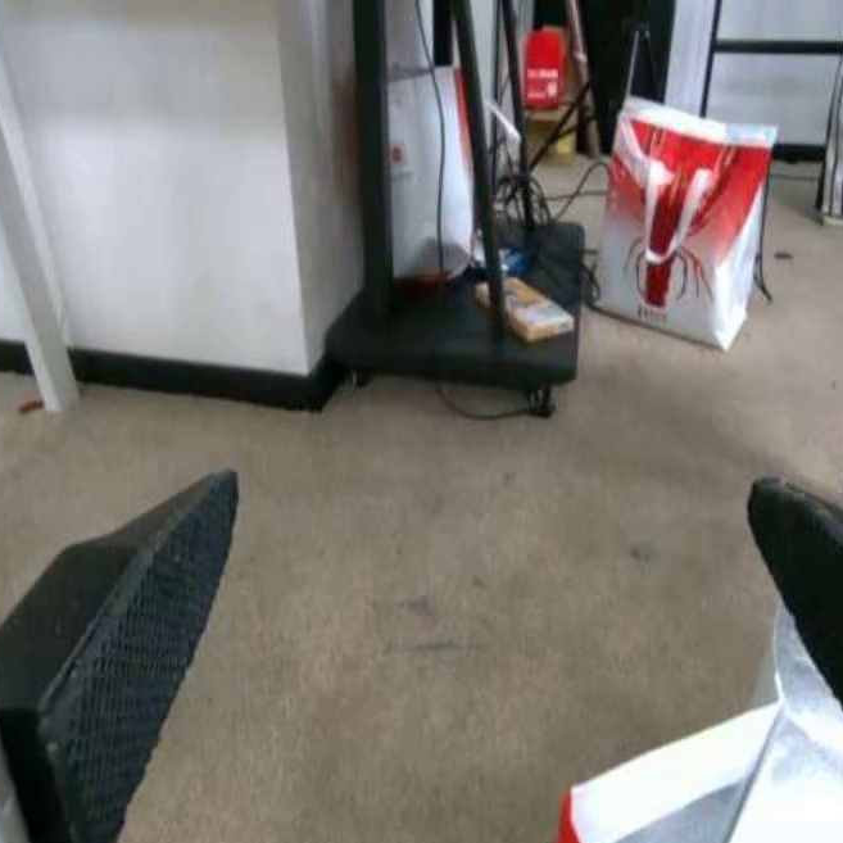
Tell me how wide the red-and-white bag @ x=680, y=232 is.
(a) 40.4 cm (b) 57.6 cm (c) 20.0 cm (d) 28.4 cm
Answer: (d)
